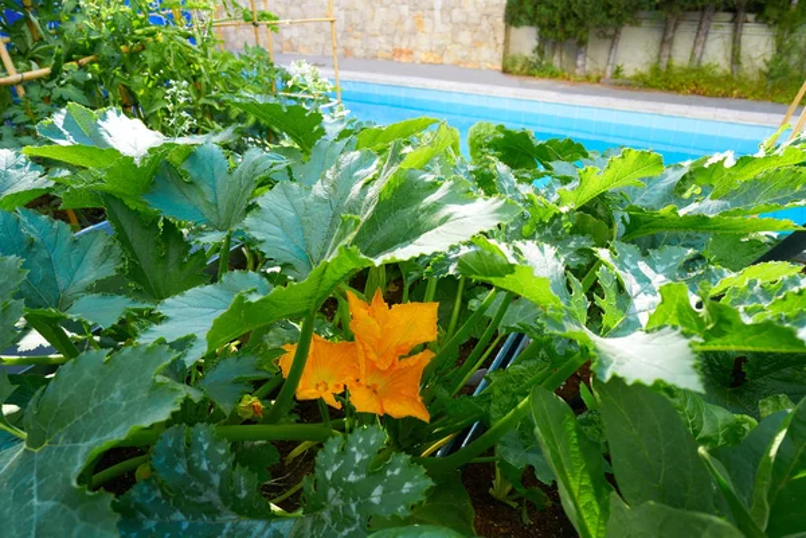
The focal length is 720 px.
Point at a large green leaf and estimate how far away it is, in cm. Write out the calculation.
Location: (370, 217)
Edge pixels: (246, 225), (515, 209)
Size in pixels = sqrt((515 - 246)^2 + (225 - 209)^2) = 269 px
Actual size: about 32.0 cm
Depth = focal length * actual size / size in pixels = 720 * 32.0 / 269 = 85.7 cm
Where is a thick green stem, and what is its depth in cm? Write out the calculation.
Location: (247, 435)
Edge pixels: (116, 445), (341, 424)
Size in pixels = sqrt((341 - 116)^2 + (445 - 424)^2) = 226 px
Actual size: about 27.1 cm
Depth = focal length * actual size / size in pixels = 720 * 27.1 / 226 = 86.3 cm
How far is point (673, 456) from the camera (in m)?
0.789
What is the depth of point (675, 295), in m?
0.793
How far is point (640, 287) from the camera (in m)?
0.860
